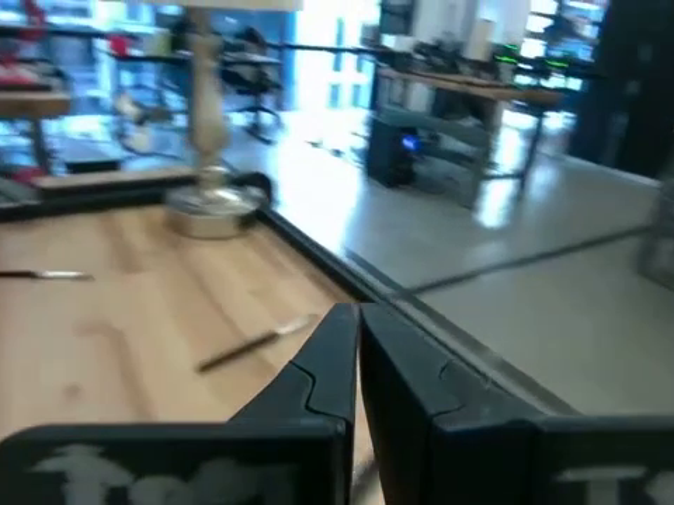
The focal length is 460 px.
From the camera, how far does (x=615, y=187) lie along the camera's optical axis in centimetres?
415.3

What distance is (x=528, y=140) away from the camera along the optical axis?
3556 mm

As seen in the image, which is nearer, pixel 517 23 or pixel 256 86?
pixel 517 23

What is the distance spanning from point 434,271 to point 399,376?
237.4 centimetres

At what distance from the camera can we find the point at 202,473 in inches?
1.34

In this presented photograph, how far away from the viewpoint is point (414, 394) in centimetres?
6.6

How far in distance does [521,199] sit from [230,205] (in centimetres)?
340.2

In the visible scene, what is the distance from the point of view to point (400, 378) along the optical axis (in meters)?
0.07

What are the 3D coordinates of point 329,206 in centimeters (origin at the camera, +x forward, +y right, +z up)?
(310.4, -5.6, 31.0)

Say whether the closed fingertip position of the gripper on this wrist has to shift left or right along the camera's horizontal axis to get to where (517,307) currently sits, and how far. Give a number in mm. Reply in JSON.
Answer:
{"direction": "right", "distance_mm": 827}

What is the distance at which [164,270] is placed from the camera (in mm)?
513

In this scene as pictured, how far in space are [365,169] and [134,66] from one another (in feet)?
7.07

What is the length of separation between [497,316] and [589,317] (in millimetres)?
439

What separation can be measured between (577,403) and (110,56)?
4.05m

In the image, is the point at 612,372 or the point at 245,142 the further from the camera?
the point at 245,142

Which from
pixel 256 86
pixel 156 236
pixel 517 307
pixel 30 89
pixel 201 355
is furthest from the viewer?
pixel 256 86

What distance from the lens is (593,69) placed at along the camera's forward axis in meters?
4.20

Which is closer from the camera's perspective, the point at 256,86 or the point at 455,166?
the point at 455,166

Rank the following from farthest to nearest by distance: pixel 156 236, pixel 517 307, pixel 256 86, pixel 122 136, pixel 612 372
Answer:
pixel 256 86, pixel 122 136, pixel 517 307, pixel 612 372, pixel 156 236

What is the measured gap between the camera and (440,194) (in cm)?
356.1

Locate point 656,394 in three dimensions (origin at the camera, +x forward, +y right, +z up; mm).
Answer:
(1681, 1151, -514)

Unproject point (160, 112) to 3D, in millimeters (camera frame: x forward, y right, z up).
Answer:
(3761, -1479, 1171)

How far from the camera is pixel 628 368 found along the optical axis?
5.936ft

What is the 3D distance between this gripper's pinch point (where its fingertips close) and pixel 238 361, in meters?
0.30

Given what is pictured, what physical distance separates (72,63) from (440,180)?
10.265 feet

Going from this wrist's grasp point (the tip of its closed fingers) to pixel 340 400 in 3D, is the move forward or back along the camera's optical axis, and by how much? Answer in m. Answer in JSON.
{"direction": "back", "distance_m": 0.046}

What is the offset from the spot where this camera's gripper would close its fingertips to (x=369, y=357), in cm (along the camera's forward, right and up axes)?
(-2.0, 0.0, -0.3)
